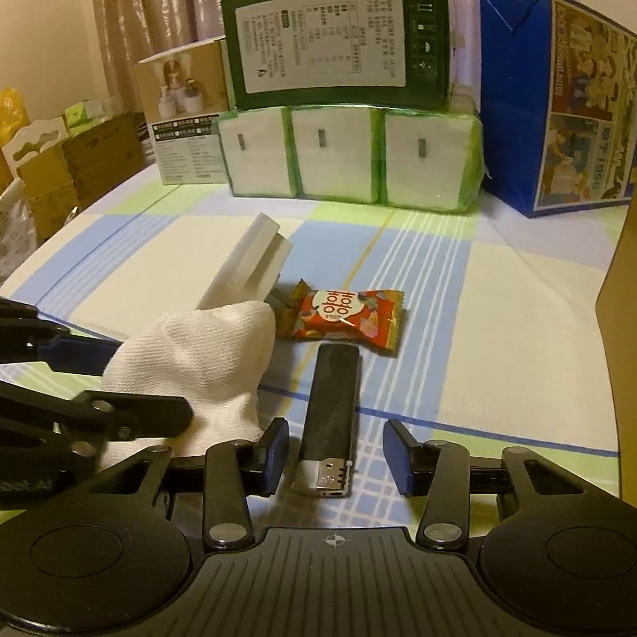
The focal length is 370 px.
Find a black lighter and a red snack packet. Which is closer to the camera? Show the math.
Black lighter: pixel (323, 474), depth ≈ 14.9 cm
Red snack packet: pixel (369, 317), depth ≈ 20.3 cm
Comparison: 14.9 < 20.3
Closer: black lighter
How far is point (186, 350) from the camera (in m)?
0.145
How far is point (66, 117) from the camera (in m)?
0.915
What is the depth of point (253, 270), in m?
0.189
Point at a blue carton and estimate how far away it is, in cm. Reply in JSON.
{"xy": [574, 96], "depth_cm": 22.4}
